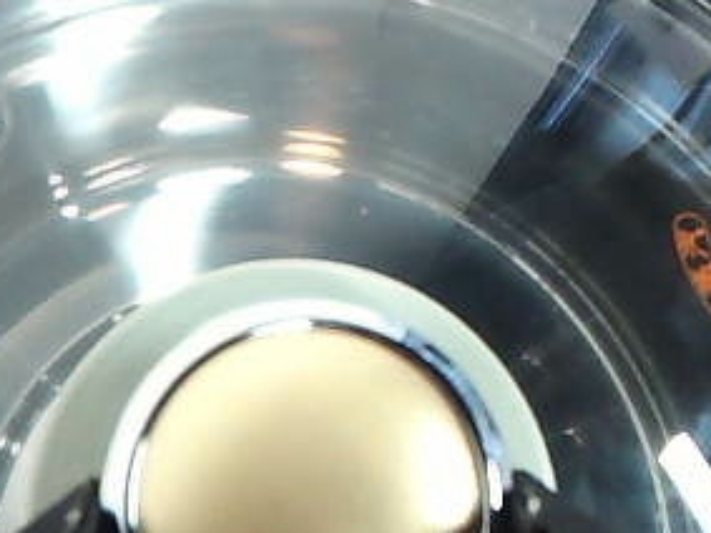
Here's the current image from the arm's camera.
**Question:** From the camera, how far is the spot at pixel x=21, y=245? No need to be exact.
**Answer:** 23cm

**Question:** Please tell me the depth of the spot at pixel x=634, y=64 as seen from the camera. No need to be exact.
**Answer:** 22cm

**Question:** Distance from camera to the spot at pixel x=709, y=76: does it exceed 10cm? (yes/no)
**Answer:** Yes

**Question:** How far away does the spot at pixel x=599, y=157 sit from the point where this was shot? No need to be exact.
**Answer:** 22cm

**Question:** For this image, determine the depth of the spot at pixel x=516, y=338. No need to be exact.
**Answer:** 24cm

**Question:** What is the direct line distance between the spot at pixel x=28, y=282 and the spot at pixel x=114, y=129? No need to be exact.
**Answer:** 4cm

